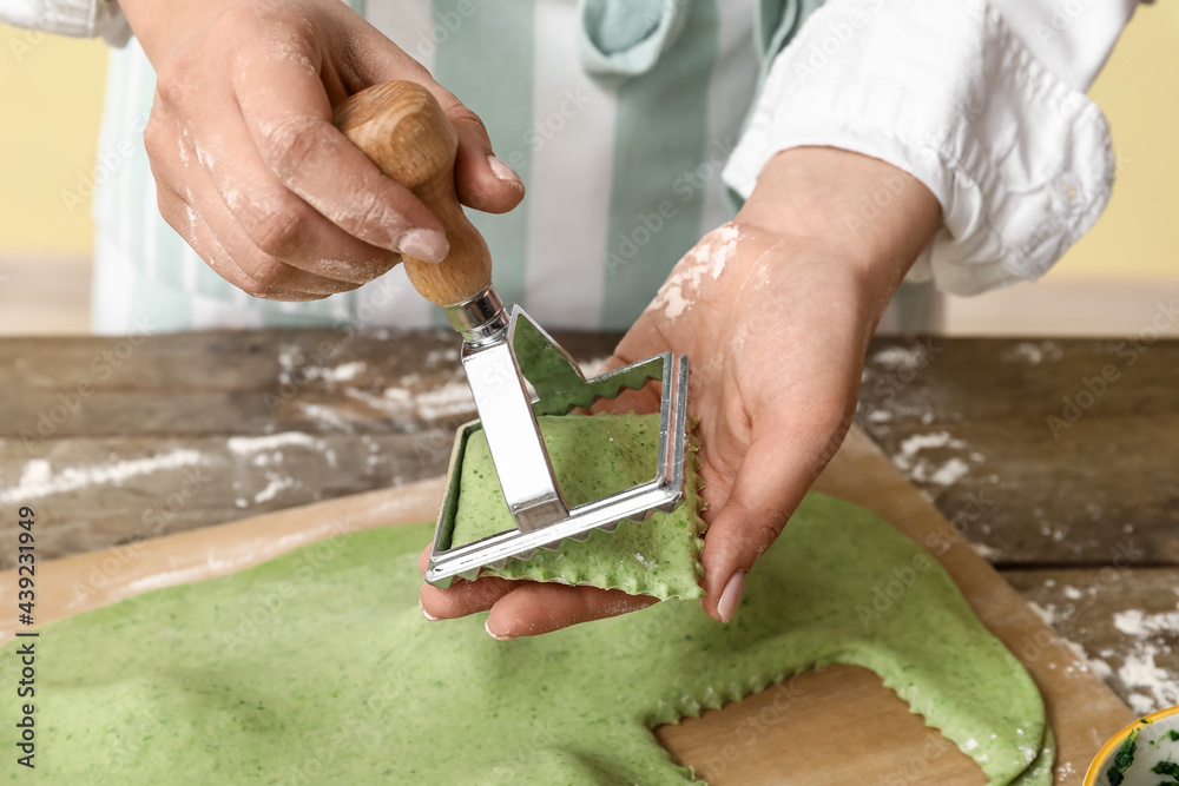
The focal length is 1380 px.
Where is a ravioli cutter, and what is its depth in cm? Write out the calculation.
Location: (505, 357)
Edges: (381, 85), (586, 534)
Span in pixels = √((586 − 381)² + (534 − 85)²) = 494 px
True span ≈ 12.6 cm
Depth = focal length × true span / span in pixels = 1380 × 12.6 / 494 = 35.2 cm
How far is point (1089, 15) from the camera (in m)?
0.485
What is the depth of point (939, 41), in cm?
47.6
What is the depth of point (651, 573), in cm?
38.3
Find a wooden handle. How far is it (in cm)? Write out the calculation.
Location: (426, 173)
Edges: (381, 84), (471, 296)
Span in pixels = √((471 − 381)² + (296 − 84)²) = 230 px
True span ≈ 5.4 cm
Depth = focal length × true span / span in pixels = 1380 × 5.4 / 230 = 32.4 cm
